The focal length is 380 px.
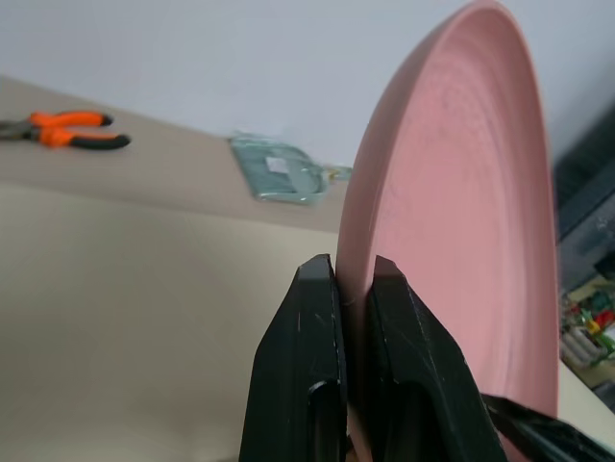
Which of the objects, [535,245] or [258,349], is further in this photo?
[535,245]

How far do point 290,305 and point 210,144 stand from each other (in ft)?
1.743

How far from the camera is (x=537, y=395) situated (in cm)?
20.8

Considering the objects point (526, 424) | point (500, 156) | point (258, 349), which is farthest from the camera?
point (500, 156)

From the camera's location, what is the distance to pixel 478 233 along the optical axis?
19.3 cm

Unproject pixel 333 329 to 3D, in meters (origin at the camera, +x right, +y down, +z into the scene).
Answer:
(0.004, 0.016, 0.065)

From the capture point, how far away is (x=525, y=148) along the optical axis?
205mm

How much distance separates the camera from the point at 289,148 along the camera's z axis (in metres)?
0.631

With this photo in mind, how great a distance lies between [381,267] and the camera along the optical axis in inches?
3.18

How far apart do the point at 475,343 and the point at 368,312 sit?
0.151 m

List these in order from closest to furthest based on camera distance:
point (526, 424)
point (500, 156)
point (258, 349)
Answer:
point (258, 349), point (526, 424), point (500, 156)

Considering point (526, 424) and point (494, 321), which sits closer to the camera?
point (526, 424)

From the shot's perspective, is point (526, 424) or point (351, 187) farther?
point (526, 424)

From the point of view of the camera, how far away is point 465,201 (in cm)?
18.0

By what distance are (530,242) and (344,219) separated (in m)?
0.190

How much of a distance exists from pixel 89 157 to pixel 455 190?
38.0 centimetres

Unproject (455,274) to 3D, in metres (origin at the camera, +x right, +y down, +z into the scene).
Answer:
(0.068, 0.019, 0.177)

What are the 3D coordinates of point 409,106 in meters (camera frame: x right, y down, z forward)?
(0.022, -0.028, 0.082)

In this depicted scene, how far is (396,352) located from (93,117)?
1.566 feet

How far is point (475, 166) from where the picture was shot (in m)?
0.184

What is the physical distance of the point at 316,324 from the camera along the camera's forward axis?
0.067m

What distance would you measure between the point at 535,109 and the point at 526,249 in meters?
0.082

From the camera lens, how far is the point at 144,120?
1.686ft
